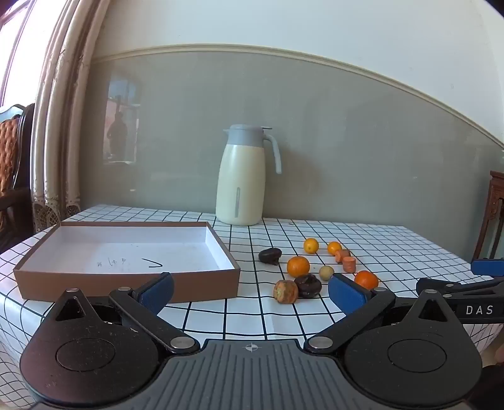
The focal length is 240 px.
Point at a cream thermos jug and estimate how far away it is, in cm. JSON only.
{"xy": [242, 174], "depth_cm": 60.4}
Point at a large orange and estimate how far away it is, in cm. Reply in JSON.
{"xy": [298, 265], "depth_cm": 38.0}
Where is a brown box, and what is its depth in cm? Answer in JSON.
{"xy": [97, 258], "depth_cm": 35.0}
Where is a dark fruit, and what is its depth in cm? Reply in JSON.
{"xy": [308, 285], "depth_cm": 32.8}
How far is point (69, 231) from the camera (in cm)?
37.8
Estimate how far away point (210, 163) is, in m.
0.72
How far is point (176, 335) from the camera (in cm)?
6.3
